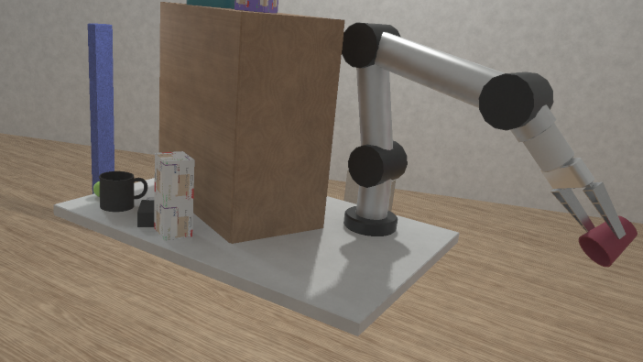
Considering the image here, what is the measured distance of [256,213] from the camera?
130.0 centimetres

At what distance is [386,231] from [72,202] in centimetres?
80.0

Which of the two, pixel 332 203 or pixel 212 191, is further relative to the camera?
pixel 332 203

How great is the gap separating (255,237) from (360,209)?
0.931 ft

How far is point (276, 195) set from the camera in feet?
4.322

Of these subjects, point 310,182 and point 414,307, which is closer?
point 310,182

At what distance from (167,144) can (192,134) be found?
185mm

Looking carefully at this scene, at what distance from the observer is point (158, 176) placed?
1.257 metres

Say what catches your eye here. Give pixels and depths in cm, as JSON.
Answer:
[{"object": "box", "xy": [173, 195], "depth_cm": 124.5}, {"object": "cup", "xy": [606, 242], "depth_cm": 108.6}]

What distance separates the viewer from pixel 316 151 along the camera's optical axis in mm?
1348

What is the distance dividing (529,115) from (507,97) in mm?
52

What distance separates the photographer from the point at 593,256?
1147 mm

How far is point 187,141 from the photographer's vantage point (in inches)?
56.43

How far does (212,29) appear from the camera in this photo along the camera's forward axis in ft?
4.125

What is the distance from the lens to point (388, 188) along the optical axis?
4.648 ft

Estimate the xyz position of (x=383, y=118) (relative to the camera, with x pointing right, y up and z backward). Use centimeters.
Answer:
(14.7, 14.9, -136.9)

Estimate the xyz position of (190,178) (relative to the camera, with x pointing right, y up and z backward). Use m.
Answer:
(-0.289, 0.006, -1.255)
